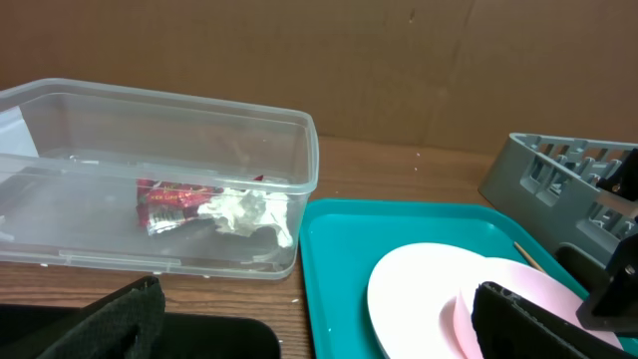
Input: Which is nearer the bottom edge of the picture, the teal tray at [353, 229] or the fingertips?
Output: The fingertips.
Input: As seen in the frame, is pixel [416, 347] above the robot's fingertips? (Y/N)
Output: N.
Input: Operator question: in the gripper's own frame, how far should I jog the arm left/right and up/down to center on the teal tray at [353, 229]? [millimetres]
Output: 40 millimeters right, 152 millimeters down.
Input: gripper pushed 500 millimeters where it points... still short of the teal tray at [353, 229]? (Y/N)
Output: N.
